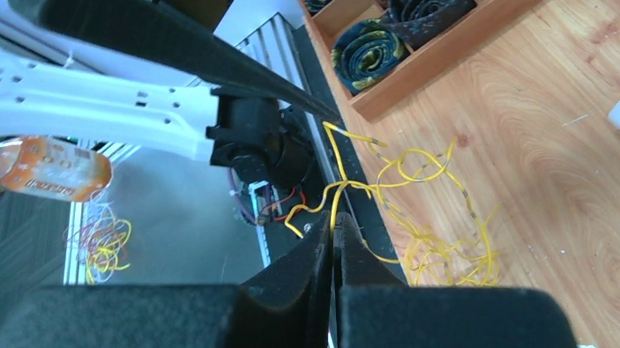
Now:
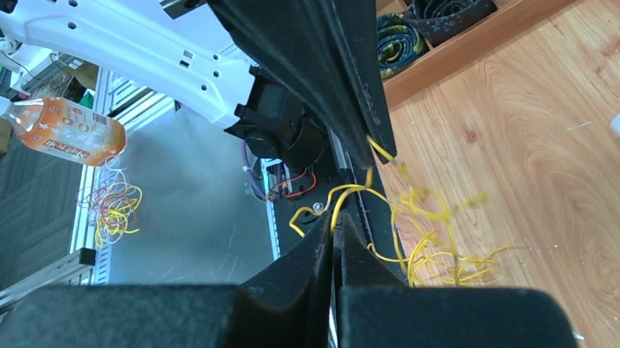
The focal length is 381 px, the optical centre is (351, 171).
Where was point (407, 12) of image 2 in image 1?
[384, 17]
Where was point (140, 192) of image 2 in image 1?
[129, 225]
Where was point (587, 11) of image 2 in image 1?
out of view
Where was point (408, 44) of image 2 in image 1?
[388, 49]
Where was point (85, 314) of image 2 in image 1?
on the gripper
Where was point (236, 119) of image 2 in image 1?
[211, 143]
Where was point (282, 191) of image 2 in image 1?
[272, 214]
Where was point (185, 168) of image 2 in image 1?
[173, 197]
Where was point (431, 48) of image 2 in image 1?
[412, 51]
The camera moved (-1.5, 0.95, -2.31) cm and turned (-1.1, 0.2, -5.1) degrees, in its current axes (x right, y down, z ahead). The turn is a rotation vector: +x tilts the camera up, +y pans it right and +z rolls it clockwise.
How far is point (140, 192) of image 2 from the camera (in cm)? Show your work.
Match in image 1: (129, 225)
Lens distortion: small
With the camera's turn undone = (129, 225) rotated by (1.1, -0.2, 5.1) degrees = (124, 198)
Shift in x = 124 - 140 = -16 px
Pixels from centre = 124 - 351 = -227 px
Depth = (focal length × move right - pixels from centre × move ahead) / shift = (381 × (-1.5) - (-227) × (-2.31)) / (-16) = (-571.5 - 524.37) / (-16) = -1095.87 / (-16) = 68.5 cm
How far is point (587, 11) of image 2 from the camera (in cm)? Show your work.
Match in image 1: out of view, so can't triangulate
Depth by eye ≈ 41.5 cm
